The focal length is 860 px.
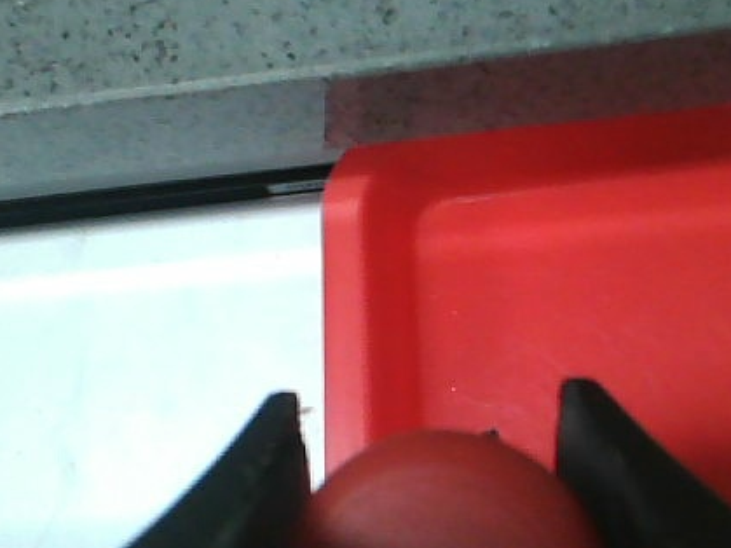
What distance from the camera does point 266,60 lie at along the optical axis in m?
0.210

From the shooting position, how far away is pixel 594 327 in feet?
0.867

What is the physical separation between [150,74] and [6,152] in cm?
5.4

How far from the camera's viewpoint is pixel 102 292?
1.019ft

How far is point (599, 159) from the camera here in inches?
10.36

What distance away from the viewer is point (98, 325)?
0.307 metres

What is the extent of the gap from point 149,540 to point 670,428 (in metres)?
0.202

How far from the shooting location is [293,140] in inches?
9.36

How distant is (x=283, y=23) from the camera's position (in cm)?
21.3

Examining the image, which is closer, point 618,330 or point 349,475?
point 349,475

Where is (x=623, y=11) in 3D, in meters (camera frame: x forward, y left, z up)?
(0.193, -0.060, 0.061)

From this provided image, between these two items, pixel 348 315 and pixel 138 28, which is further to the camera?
pixel 348 315

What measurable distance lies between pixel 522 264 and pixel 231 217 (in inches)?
4.14

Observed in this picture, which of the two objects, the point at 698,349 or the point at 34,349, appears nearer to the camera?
the point at 698,349

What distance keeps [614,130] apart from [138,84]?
133 mm

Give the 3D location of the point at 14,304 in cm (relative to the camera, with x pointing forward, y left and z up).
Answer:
(31.7, 12.4, -1.0)

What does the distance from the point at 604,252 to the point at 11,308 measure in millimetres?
207

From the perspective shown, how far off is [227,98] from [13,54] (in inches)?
2.34

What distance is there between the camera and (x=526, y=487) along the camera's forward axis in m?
0.093

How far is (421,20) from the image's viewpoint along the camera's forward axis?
204mm

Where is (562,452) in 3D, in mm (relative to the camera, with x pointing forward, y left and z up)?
(107, -24, -22)

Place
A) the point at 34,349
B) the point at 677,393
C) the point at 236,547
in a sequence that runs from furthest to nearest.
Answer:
the point at 34,349 > the point at 677,393 > the point at 236,547

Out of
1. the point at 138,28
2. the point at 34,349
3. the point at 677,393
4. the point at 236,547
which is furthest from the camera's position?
the point at 34,349
